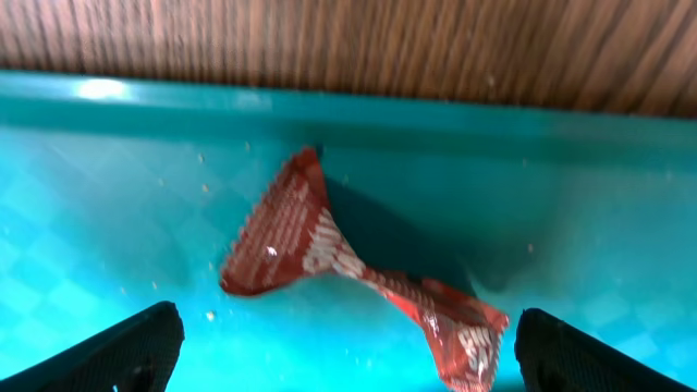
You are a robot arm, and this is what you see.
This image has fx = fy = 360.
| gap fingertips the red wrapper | 1 inch |
